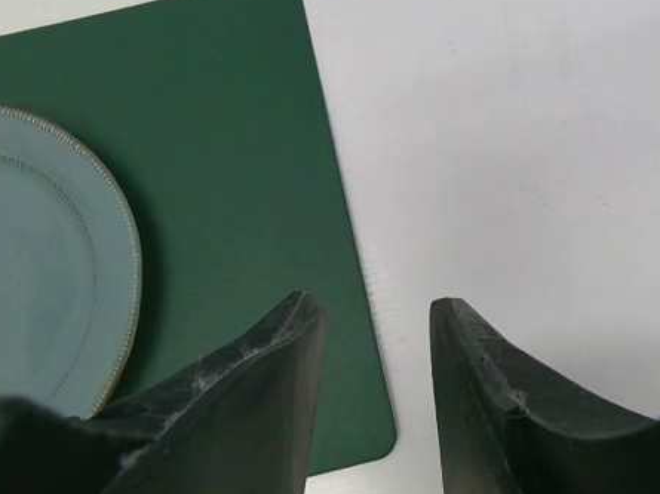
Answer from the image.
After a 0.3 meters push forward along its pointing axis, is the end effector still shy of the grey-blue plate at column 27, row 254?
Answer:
nope
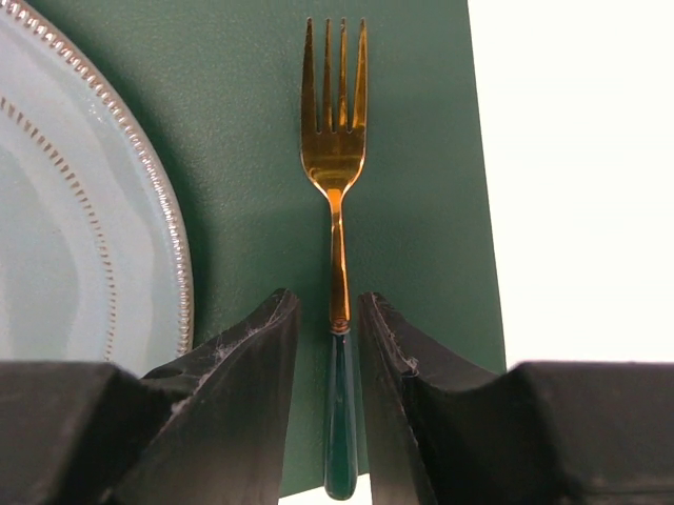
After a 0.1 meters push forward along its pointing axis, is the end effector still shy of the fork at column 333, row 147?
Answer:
nope
